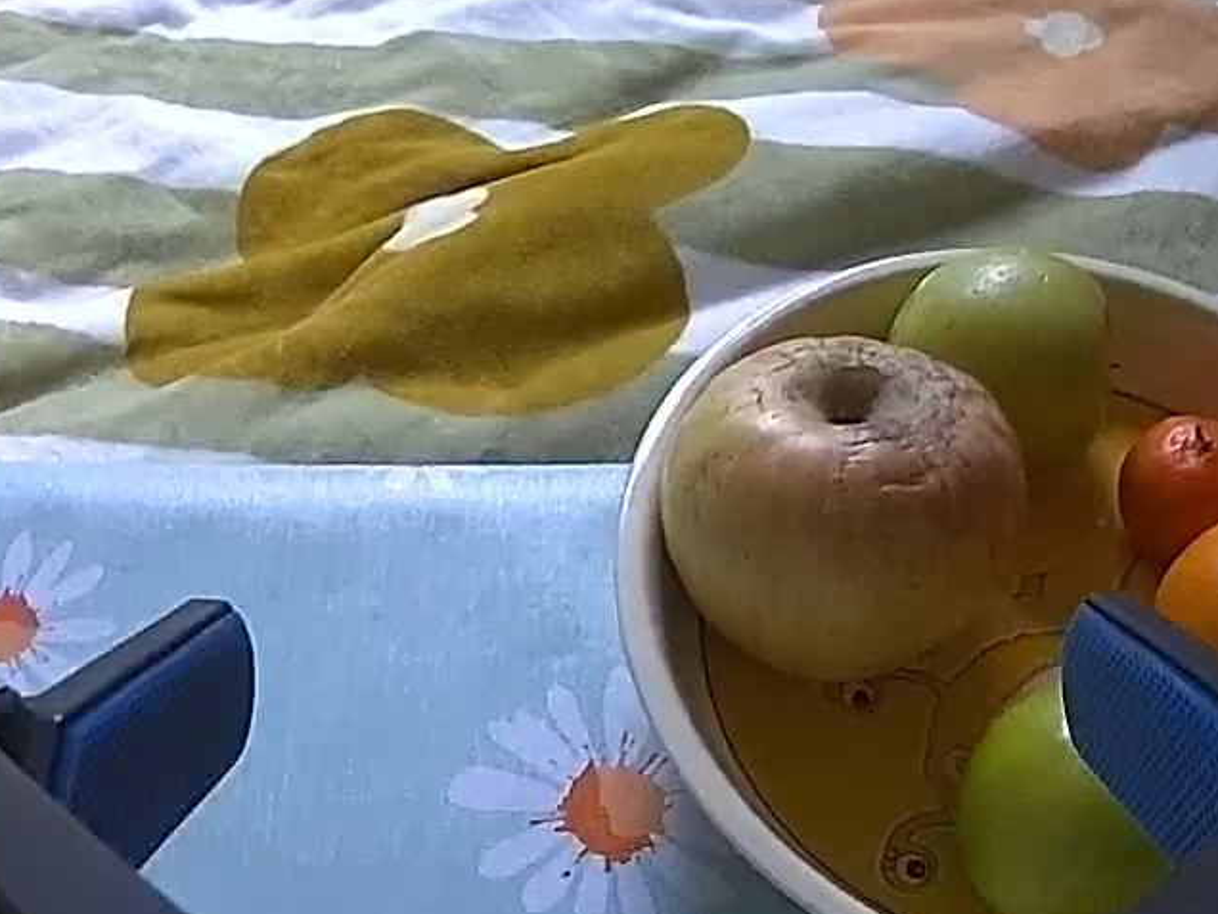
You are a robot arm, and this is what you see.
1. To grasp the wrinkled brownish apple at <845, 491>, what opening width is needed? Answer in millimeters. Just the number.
72
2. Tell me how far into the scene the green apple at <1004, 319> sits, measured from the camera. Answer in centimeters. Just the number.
32.5
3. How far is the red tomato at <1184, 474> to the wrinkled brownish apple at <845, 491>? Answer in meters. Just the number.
0.104
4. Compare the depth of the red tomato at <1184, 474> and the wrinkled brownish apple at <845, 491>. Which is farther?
red tomato
